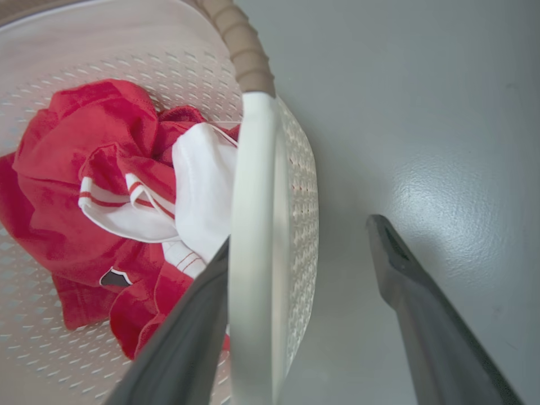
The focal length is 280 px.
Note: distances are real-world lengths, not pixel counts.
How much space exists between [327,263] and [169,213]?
0.12 meters

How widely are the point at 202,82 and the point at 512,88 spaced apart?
20.8 centimetres

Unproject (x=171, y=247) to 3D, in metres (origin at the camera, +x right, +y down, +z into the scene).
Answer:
(-0.062, 0.029, 0.181)

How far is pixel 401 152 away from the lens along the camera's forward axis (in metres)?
0.20

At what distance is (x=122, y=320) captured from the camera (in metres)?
0.23

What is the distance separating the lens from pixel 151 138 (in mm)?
182

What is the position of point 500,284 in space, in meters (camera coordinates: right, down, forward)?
(0.159, 0.057, 0.171)

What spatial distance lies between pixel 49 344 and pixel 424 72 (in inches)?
14.11

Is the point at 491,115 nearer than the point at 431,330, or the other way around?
the point at 431,330

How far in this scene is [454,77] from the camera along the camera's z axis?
183mm

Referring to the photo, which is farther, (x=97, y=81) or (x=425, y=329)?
(x=97, y=81)

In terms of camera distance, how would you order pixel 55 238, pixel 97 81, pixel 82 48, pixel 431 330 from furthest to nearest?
pixel 55 238 > pixel 97 81 > pixel 82 48 > pixel 431 330

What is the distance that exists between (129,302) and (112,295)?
39 millimetres

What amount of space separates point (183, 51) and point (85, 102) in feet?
0.28

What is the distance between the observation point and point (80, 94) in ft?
0.63

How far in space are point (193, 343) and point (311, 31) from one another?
0.25 meters

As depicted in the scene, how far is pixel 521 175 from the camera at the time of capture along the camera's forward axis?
0.17m

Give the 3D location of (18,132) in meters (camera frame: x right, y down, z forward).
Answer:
(-0.185, -0.052, 0.215)

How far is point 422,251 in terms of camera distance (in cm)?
19.2

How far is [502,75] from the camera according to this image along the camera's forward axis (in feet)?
0.56

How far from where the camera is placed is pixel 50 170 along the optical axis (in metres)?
0.19

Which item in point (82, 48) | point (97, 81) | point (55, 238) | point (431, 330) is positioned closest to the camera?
point (431, 330)
